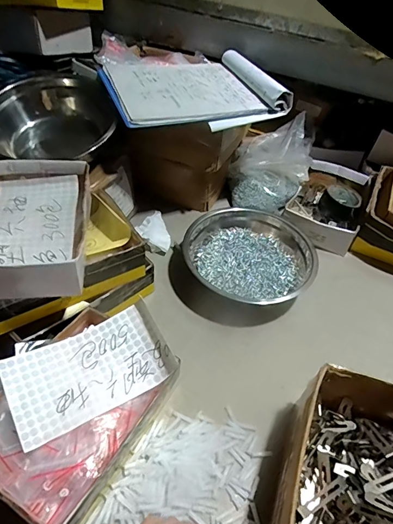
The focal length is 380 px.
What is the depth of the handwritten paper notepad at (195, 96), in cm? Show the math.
Opposite edges: (114, 105), (284, 87)
Real span ≈ 33.5 cm
Span in the image = √((284 - 114)² + (105 - 87)²) = 171 px
Depth = focal length · real span / span in the image = 380 · 33.5 / 171 = 74.4 cm
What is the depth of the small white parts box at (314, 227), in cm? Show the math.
Opposite edges: (347, 167), (316, 248)
Real span ≈ 19.7 cm
Span in the image = √((347 - 316)² + (248 - 167)²) = 87 px
Depth = focal length · real span / span in the image = 380 · 19.7 / 87 = 86.0 cm
